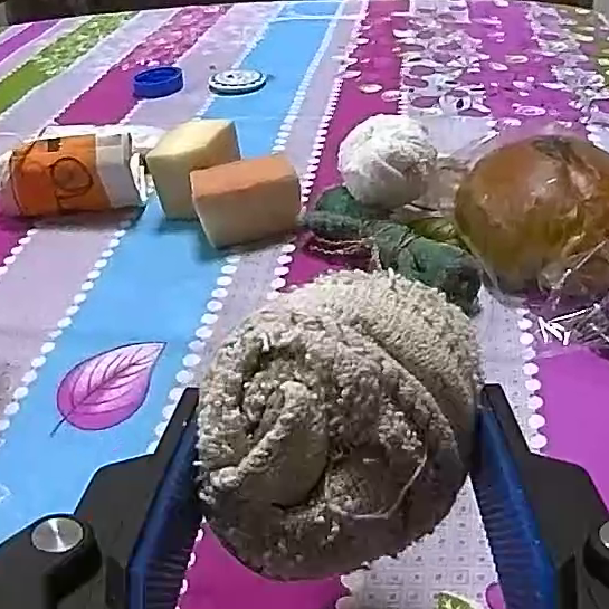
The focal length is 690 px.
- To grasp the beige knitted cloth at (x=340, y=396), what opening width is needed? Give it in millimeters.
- approx. 43 mm
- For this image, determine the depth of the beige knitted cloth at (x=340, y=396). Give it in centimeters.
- approx. 9.7 cm
